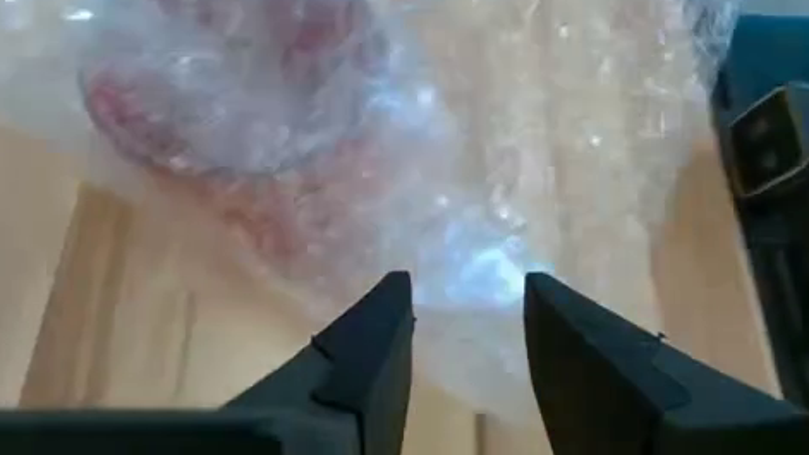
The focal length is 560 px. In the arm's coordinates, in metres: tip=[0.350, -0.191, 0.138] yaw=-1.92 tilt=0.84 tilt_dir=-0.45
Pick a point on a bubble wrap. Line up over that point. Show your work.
Bubble wrap: at (414, 105)
Where the gripper would land: (410, 408)
Error right in the image ≈ 0.000 m
Error up in the image ≈ 0.149 m
Image right, in the arm's axes = (cos(yaw), sin(yaw)) = (cos(-1.92), sin(-1.92)) = (-0.342, -0.940)
Image up, in the arm's axes = (-sin(yaw), cos(yaw)) = (0.940, -0.342)
Move = error right * image right + error up * image up = 0.000 * (-0.342, -0.940) + 0.149 * (0.940, -0.342) = (0.140, -0.051) m
Goal = tip + move = (0.350, -0.191) + (0.140, -0.051) = (0.490, -0.242) m
Length of the move = sqrt(0.140^2 + (-0.051)^2) = 0.149 m
Lined up already (within 0.02 m)? 0.149 >= 0.02, so no
